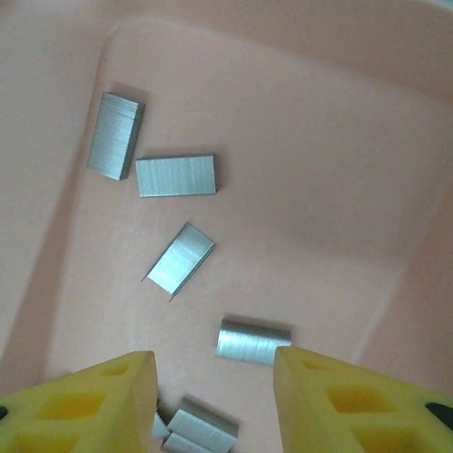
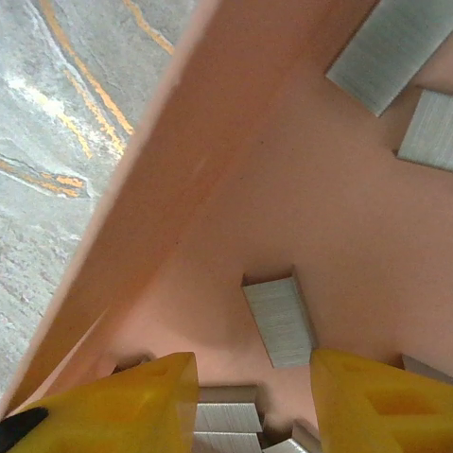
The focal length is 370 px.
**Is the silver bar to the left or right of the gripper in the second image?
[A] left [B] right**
[B] right

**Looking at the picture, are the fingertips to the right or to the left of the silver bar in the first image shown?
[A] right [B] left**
[A] right

